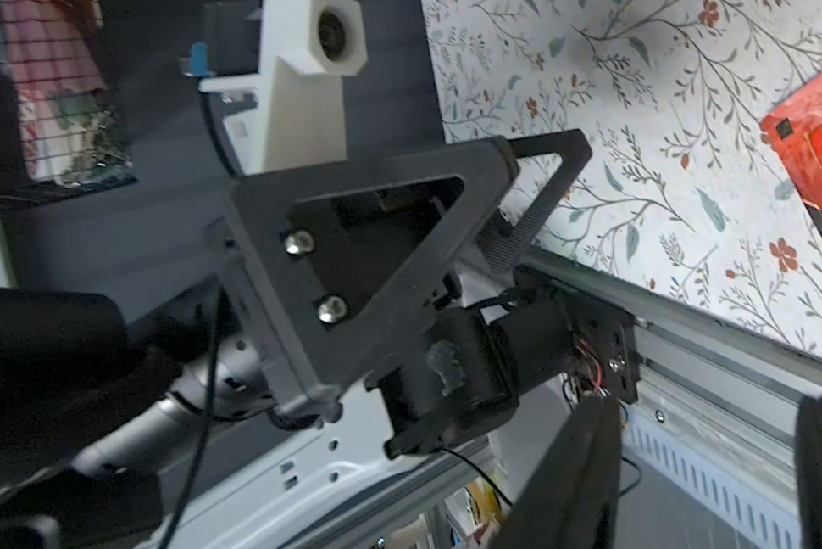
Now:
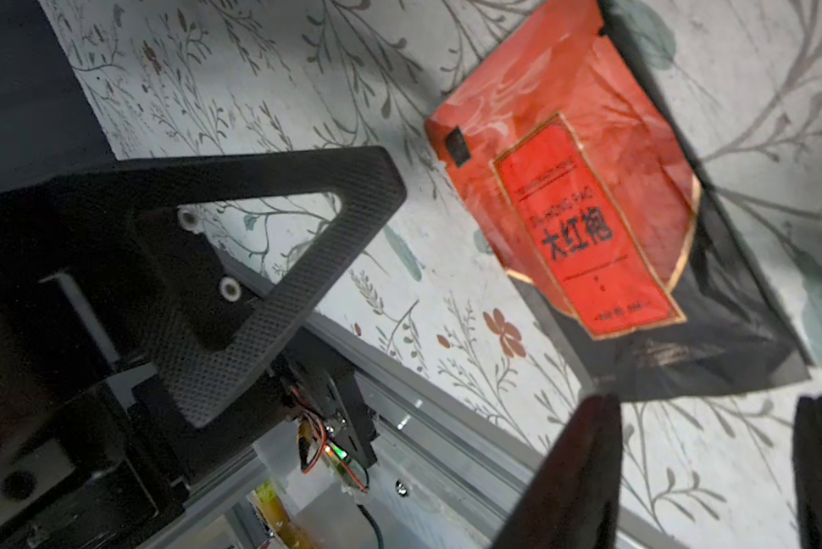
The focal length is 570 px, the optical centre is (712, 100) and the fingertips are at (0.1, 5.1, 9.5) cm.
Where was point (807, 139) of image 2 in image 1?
out of view
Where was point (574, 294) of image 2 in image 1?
out of view
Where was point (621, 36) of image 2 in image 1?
out of view
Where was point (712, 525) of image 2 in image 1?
out of view
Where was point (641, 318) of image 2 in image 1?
out of view
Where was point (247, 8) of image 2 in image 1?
[636, 68]
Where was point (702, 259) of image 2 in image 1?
out of view
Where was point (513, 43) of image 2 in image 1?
out of view
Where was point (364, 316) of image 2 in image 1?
[662, 271]
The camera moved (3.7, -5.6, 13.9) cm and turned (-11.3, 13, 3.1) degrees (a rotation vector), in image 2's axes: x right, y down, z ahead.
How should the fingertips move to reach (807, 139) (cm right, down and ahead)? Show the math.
Match in image 1: out of view, so can't triangulate
Depth ~ 9.9 cm
Right of the camera = (x - centre x) * depth / focal length = (807 - 712) * 9.9 / 570 = 1.6 cm
Down from the camera = (y - centre y) * depth / focal length = (139 - 100) * 9.9 / 570 = 0.7 cm
From the fingertips = (right, down, depth) - fingertips = (1.6, 0.7, 9.9) - (0.1, 5.1, 9.5) = (1.5, -4.4, 0.4) cm
Would closing now pinch that exact spot? no
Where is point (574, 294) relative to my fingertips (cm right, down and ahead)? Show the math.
Match in image 1: out of view, so can't triangulate
Depth ~ 14.6 cm
Right of the camera ~ -3.5 cm
Down from the camera ~ 4.6 cm
From the fingertips = (right, down, depth) - fingertips = (-3.5, 4.6, 14.6) - (0.1, 5.1, 9.5) = (-3.6, -0.5, 5.1) cm
Would closing now pinch that exact spot? no
